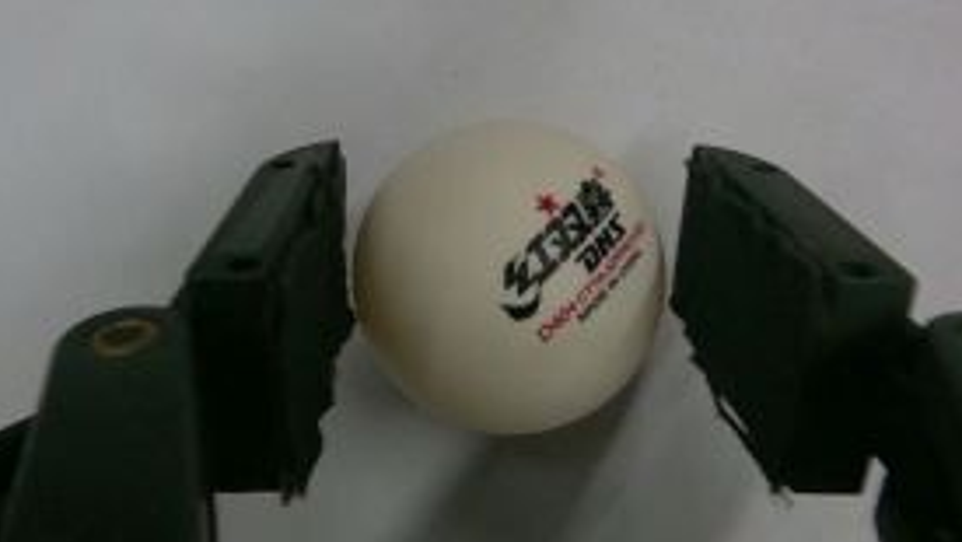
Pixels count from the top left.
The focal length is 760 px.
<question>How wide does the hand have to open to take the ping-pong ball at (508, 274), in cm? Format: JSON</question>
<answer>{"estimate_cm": 3.2}</answer>
